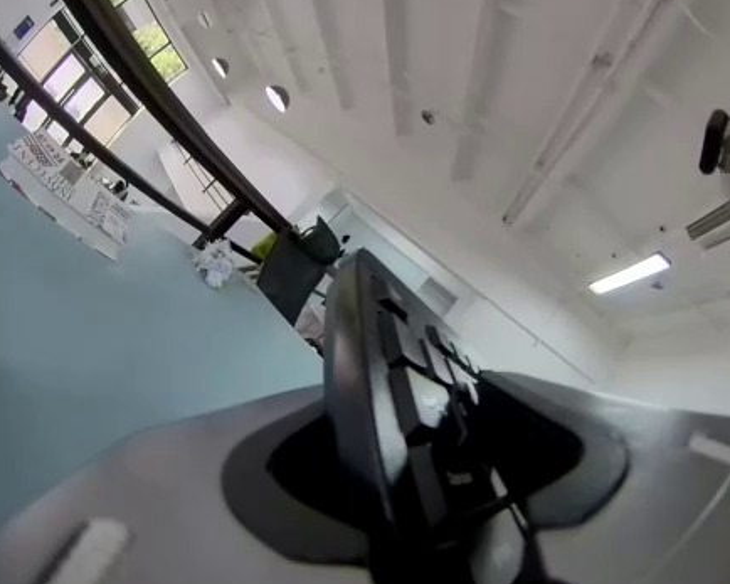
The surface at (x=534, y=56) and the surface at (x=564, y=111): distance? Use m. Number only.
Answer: 0.65
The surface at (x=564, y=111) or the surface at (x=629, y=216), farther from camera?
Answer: surface at (x=629, y=216)
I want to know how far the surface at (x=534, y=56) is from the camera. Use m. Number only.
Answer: 1.40
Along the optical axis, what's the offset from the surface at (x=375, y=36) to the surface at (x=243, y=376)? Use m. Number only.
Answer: -1.98
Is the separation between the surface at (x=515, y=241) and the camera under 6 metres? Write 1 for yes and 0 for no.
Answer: 1
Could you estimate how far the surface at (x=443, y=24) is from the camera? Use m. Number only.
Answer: 1.77
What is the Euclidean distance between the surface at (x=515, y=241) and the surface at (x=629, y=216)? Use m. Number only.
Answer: 1.87
